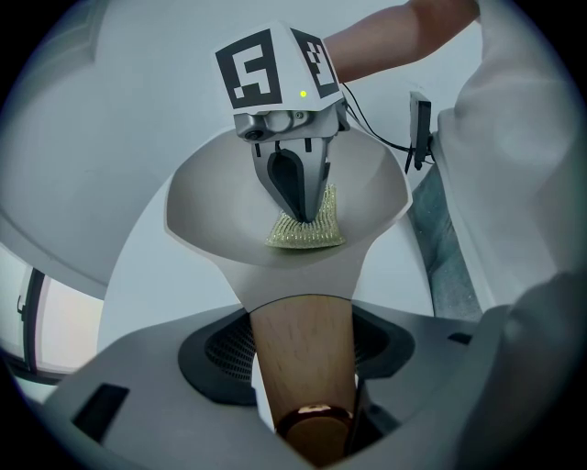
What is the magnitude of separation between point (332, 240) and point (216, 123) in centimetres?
76.7

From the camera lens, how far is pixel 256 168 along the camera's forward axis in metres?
0.169

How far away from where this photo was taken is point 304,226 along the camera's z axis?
0.184 metres

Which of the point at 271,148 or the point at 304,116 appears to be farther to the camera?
the point at 271,148

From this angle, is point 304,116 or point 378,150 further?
point 378,150

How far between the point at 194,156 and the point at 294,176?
16.2cm

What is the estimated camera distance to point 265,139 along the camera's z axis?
132 millimetres

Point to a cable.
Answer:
[393,145]

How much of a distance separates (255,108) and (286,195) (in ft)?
0.346

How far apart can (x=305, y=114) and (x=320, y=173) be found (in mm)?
59

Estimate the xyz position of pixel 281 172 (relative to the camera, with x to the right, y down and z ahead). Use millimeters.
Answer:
(-18, -79, 168)

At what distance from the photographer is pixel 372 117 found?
1.365 feet

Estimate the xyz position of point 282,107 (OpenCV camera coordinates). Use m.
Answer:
(-0.010, -0.093, 0.081)

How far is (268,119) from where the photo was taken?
0.344ft

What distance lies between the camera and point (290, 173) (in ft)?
0.576

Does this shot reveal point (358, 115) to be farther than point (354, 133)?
Yes

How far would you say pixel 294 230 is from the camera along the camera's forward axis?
0.600 feet

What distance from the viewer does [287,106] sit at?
7.9 cm
